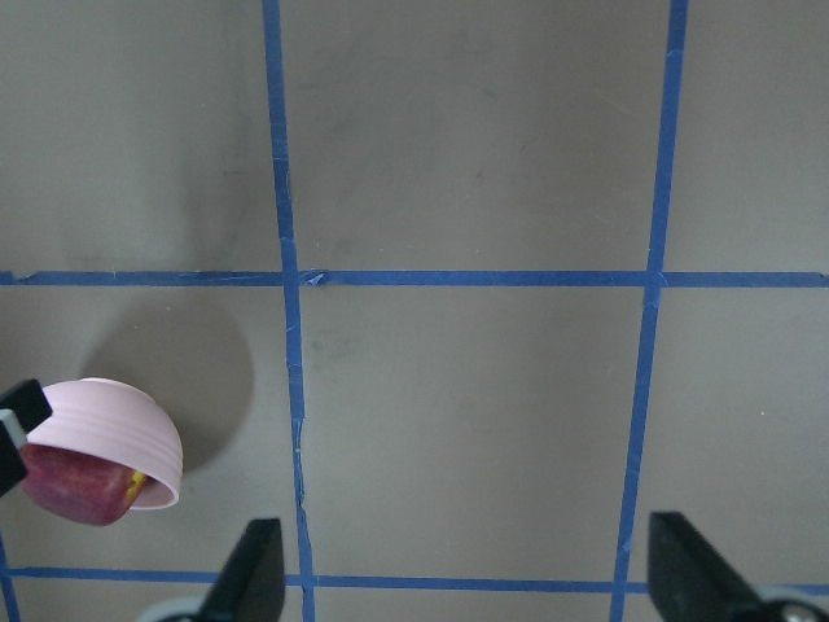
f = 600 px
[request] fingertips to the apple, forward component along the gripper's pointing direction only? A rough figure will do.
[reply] 195 millimeters.
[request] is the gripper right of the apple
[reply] Yes.
